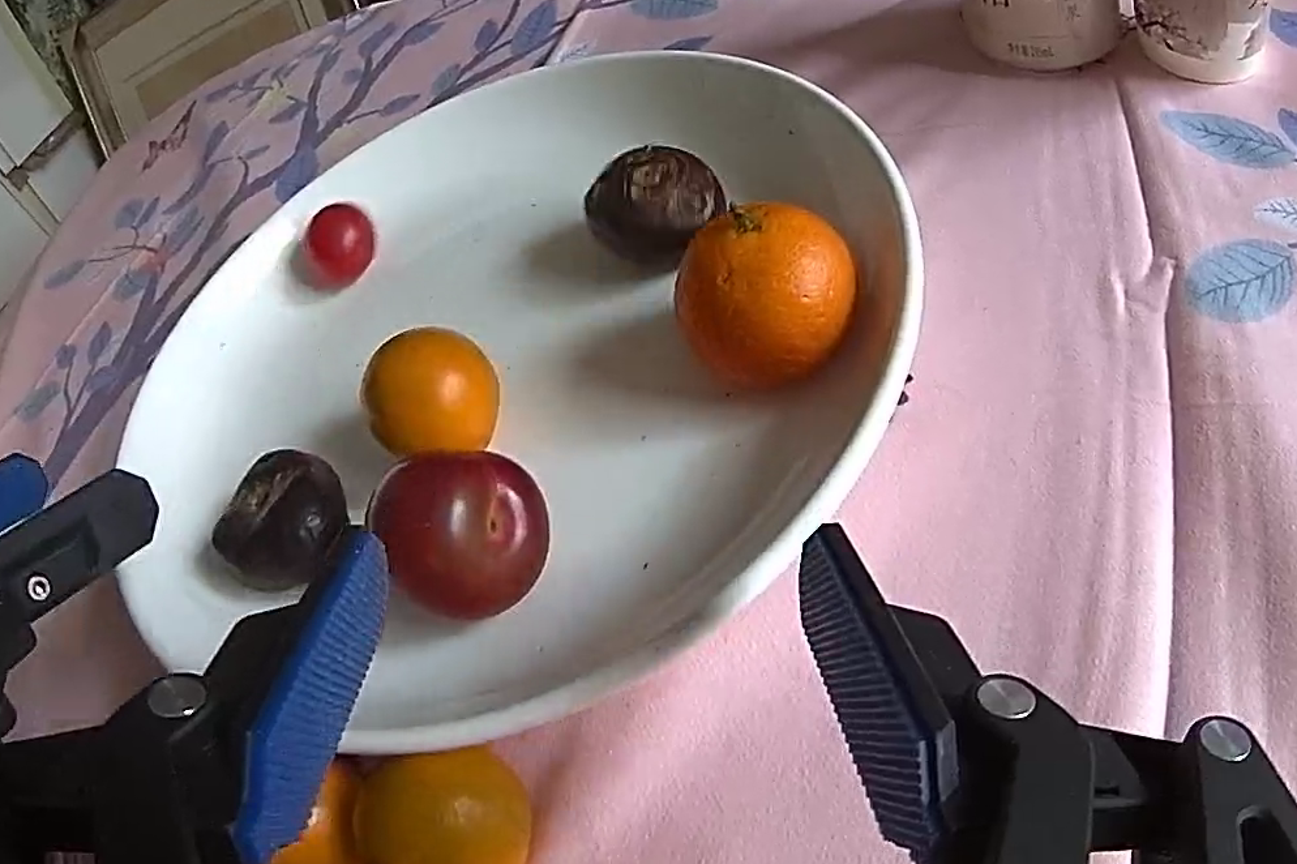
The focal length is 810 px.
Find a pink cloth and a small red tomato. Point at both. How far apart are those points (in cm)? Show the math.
Pink cloth: at (1268, 426), depth ~ 13.7 cm
Small red tomato: at (457, 520), depth ~ 16.0 cm
Difference across the image ~ 18.5 cm
Depth difference = 16.0 - 13.7 = 2.3 cm
Total distance = sqrt(difference across the image**2 + depth difference**2) = sqrt(18.5**2 + 2.3**2) = 18.6 cm
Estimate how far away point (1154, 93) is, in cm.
22.1
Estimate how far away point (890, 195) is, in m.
0.193
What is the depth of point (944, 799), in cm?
6.4
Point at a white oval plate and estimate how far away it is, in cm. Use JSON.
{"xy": [689, 491], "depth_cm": 18.9}
